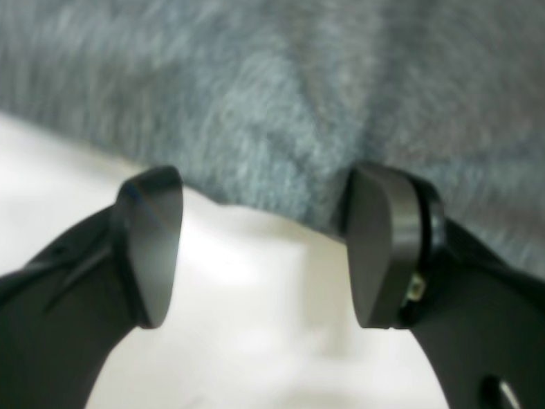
What's farther from the viewpoint: point <210, 229> or point <344, 126>? Return JSON. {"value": "point <210, 229>"}
Depth estimate for point <527, 392>, please. I need it in m. Return JSON. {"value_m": 0.060}
Please estimate how far point <527, 392> lies from point <210, 229>. I need it in m. Return JSON. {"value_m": 0.096}
Compute the depth of point <3, 178> in camera coordinates. I need it in m. Return JSON. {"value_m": 0.137}
need distance point <344, 126> to point <3, 178>
I need it in m. Return JSON. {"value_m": 0.122}
Let me know the depth of point <56, 344>. I need it in m. Return JSON. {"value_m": 0.069}
the depth at point <147, 381> in m? Return JSON. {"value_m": 0.170}
Measure point <147, 381> to point <56, 344>, straight line. I need it in m. Return JSON. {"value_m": 0.116}
